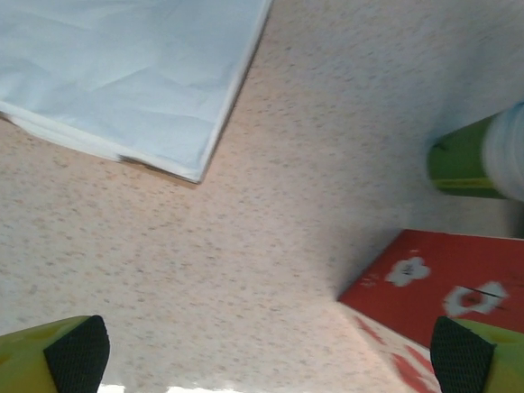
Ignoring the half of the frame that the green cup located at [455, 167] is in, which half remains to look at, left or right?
left
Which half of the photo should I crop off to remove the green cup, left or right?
right
